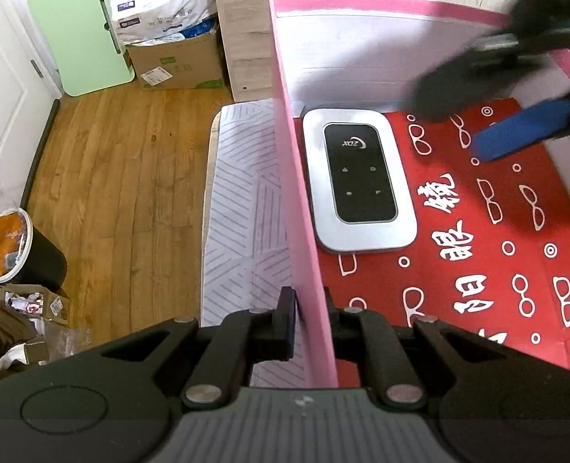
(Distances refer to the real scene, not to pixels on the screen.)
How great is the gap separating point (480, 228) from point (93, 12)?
139.8 centimetres

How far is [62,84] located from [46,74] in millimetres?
102

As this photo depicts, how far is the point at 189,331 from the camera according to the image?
0.291 ft

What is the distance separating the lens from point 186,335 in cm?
8.6

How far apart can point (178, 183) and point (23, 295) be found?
2.080 ft

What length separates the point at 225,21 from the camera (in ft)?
2.915

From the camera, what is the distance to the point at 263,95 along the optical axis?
3.942 feet

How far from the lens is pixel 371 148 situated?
0.214 m

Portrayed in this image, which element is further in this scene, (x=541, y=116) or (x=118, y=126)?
(x=118, y=126)

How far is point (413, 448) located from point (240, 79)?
123.5cm

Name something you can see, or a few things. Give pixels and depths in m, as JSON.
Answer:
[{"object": "red liner", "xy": [526, 253], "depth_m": 0.183}]

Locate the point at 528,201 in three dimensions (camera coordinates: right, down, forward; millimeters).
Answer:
(175, -19, 198)

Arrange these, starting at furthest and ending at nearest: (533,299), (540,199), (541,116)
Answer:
(540,199), (533,299), (541,116)

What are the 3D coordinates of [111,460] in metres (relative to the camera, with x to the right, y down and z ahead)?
(-0.029, 0.037, 0.040)

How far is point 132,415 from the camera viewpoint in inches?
2.06

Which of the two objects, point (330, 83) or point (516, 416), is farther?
point (330, 83)

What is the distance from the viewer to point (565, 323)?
15.9cm

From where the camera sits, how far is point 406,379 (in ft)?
0.214
